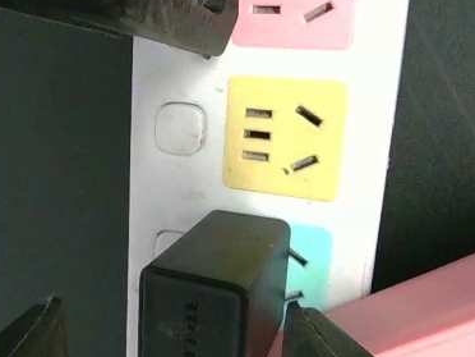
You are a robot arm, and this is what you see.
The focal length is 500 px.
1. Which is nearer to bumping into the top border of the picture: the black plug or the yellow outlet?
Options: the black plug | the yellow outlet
the yellow outlet
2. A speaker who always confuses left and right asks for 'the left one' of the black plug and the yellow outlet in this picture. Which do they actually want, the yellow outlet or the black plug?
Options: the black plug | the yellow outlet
the yellow outlet
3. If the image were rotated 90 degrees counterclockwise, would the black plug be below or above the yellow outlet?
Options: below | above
below
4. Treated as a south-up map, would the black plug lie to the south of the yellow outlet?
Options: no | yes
no
